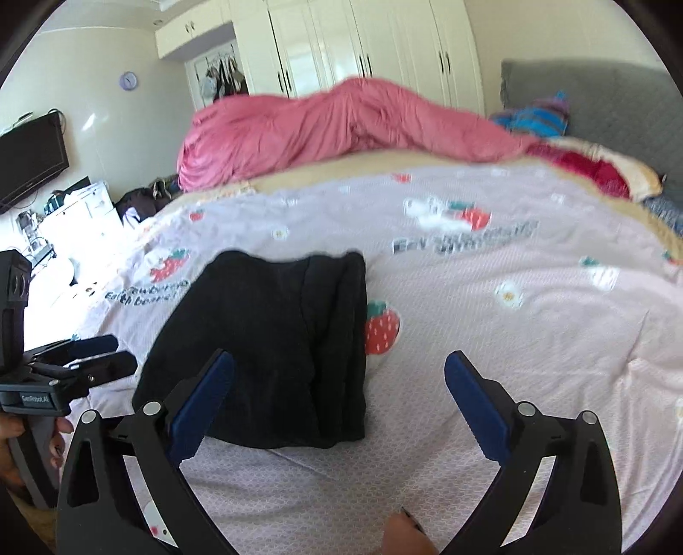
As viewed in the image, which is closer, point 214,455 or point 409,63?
point 214,455

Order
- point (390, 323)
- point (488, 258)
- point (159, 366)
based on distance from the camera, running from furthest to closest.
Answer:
point (488, 258) → point (390, 323) → point (159, 366)

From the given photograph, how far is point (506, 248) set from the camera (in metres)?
0.296

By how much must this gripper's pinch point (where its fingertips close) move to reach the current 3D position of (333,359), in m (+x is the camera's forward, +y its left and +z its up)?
(0.043, 0.006, -0.017)

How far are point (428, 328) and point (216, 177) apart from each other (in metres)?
1.250

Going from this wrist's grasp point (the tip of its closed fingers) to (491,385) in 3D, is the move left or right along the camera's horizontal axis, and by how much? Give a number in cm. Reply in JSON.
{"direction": "right", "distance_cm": 5.2}

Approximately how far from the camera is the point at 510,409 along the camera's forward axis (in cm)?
6.2

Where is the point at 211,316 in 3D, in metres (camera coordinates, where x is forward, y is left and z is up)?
(0.217, 0.116, -0.032)

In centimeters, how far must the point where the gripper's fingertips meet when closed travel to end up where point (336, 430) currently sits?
5.6

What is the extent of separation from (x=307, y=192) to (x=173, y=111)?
293.9 cm

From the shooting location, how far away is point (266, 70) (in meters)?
1.899

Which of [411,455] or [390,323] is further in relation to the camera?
[390,323]

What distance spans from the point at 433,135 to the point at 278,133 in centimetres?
64.8

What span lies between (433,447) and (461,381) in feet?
0.279

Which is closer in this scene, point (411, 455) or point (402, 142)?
point (411, 455)

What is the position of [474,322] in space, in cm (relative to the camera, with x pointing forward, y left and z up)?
(22.8, -13.0, -4.0)

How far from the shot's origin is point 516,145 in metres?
0.771

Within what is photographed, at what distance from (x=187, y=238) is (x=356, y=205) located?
0.410 metres

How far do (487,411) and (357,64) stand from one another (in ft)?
9.108

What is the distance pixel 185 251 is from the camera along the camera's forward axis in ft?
1.642

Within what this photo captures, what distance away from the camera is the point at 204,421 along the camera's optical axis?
0.074 metres

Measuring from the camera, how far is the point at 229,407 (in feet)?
0.524

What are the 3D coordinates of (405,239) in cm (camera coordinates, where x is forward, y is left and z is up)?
(36.8, -9.5, 5.9)

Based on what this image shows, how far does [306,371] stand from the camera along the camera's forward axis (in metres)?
0.157

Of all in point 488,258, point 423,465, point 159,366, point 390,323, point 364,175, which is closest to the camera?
point 423,465

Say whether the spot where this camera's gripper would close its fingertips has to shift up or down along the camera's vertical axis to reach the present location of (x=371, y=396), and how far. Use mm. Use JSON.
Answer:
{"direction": "down", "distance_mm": 53}

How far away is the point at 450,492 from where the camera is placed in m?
0.106
